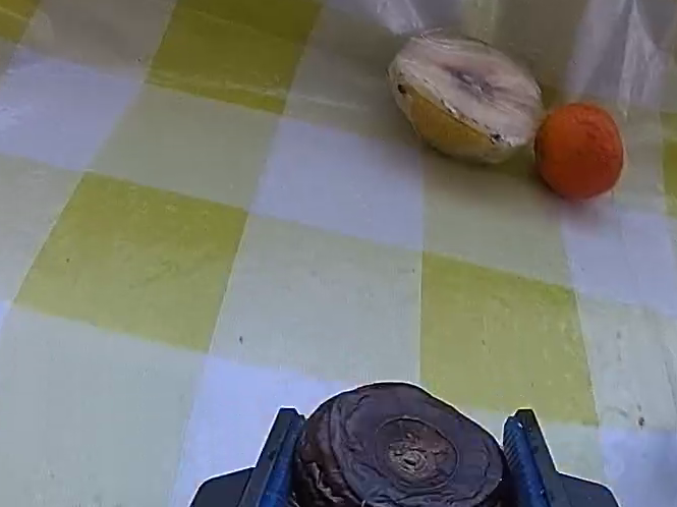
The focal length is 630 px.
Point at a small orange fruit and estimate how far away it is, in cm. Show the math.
Position in the image: (577, 149)
Opposite edges: (579, 102), (579, 202)
Size in the image = 202 - 102 = 100 px
Physical size ≈ 4.0 cm
Distance = focal length * physical size / size in the image = 630 * 4.0 / 100 = 25.2 cm
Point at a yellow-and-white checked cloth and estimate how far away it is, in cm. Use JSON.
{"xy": [122, 250], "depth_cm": 16.8}
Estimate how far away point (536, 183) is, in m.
0.25
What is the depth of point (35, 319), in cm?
14.4
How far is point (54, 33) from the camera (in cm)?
20.8
